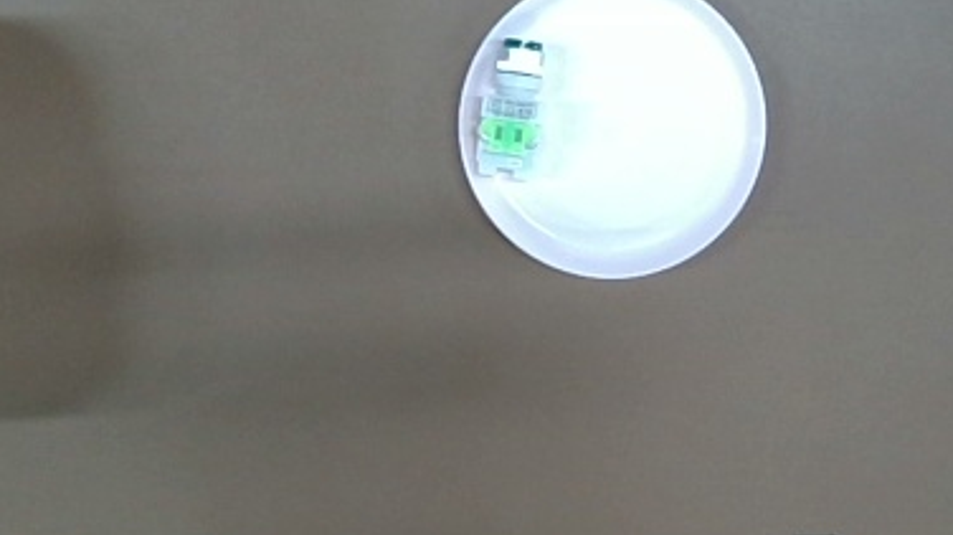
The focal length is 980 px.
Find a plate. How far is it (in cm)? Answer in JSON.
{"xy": [665, 135], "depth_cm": 60.2}
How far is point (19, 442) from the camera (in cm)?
64.1
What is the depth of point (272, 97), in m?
0.610
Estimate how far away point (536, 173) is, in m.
0.608
